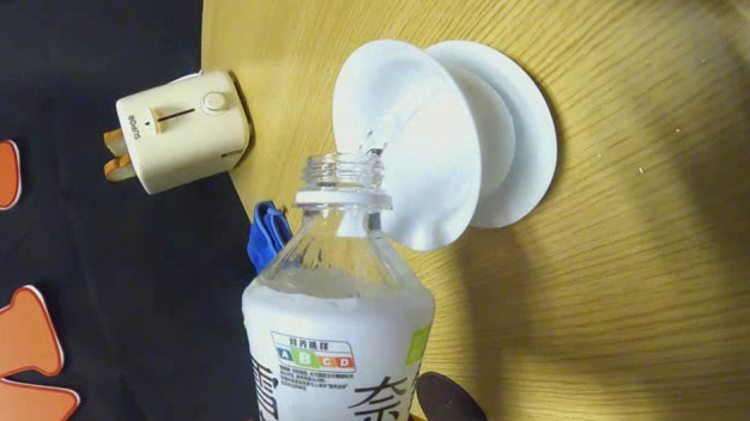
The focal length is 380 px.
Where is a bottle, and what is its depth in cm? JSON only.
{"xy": [334, 303], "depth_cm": 9.7}
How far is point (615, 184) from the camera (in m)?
0.115
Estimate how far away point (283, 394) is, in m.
0.104
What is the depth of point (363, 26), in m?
0.207
